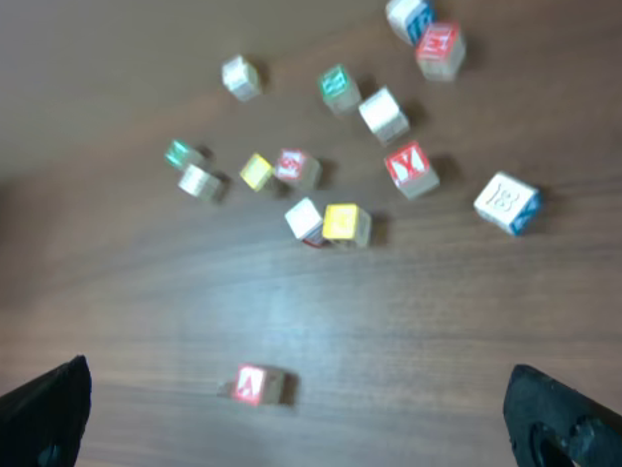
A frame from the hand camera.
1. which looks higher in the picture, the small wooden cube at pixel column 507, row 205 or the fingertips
the small wooden cube at pixel column 507, row 205
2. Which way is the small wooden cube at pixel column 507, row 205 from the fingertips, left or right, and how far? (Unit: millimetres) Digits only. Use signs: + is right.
+147
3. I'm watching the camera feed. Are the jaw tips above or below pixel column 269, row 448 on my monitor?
above
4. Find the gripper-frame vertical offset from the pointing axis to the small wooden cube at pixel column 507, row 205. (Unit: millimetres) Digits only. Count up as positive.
-42
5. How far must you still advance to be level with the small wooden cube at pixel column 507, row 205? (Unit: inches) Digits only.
8.4
